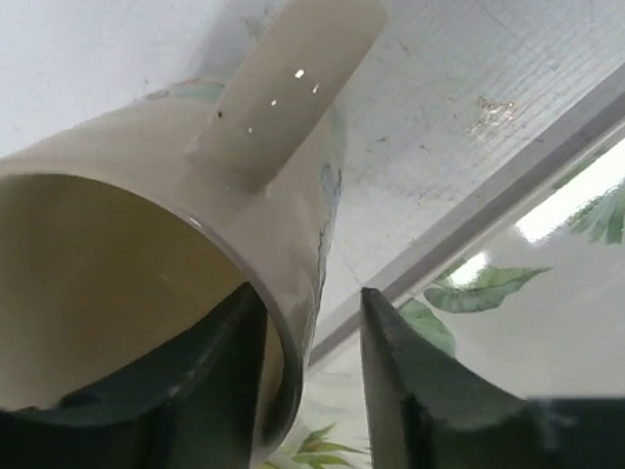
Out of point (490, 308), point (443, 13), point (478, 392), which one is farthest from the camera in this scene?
point (490, 308)

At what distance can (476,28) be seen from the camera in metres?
0.202

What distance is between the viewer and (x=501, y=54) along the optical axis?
20.5 centimetres

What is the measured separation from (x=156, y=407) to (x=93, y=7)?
207mm

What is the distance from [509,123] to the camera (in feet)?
0.713

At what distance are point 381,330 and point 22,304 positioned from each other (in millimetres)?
103

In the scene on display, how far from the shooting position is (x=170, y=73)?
23.5cm

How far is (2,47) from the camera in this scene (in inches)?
9.57

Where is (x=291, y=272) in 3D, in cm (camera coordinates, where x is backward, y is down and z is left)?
(-11.9, 0.8, 0.4)

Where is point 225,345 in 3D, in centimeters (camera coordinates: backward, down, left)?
(-10.5, 2.1, 1.7)

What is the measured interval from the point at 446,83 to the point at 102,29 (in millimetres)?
145

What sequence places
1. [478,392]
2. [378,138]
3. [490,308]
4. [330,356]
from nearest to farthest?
1. [478,392]
2. [378,138]
3. [490,308]
4. [330,356]

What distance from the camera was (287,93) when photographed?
0.341 feet

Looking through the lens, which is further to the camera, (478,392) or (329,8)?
(329,8)

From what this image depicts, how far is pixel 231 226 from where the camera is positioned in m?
0.106

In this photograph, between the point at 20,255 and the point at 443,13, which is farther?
the point at 443,13

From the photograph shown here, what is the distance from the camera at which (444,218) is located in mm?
243

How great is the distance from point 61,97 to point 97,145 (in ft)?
0.528

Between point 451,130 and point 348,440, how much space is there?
0.198 metres

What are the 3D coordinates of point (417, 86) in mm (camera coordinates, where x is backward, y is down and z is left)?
(-217, -60, -42)

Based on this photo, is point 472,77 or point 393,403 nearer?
point 393,403

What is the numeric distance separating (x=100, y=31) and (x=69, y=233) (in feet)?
0.364

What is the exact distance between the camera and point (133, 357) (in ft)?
0.554
